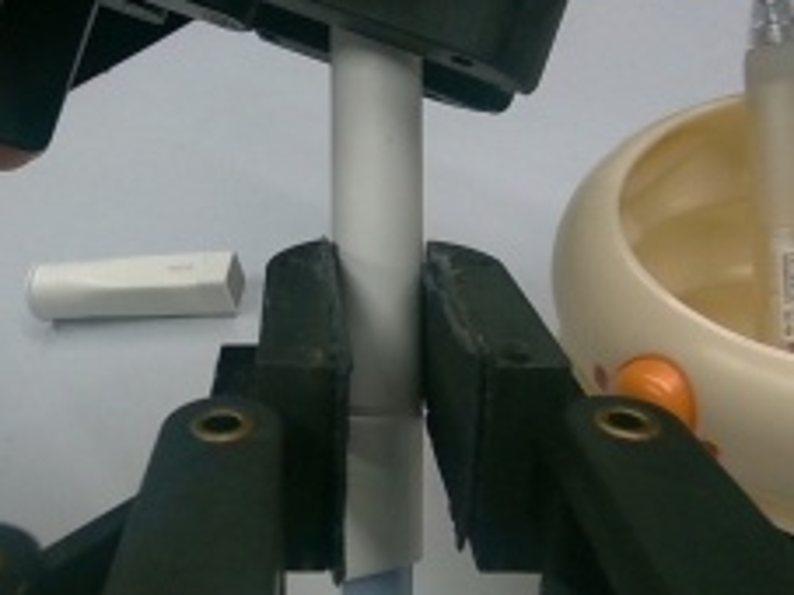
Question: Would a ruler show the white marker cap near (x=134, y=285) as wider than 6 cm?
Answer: No.

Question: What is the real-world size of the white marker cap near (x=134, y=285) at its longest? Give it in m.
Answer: Approx. 0.089 m.

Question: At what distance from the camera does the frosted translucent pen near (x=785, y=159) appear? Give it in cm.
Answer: Approx. 16.0 cm.

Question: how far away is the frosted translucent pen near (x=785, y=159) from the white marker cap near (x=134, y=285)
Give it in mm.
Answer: Approx. 224 mm.

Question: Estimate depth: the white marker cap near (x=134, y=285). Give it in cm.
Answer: Approx. 30.2 cm.

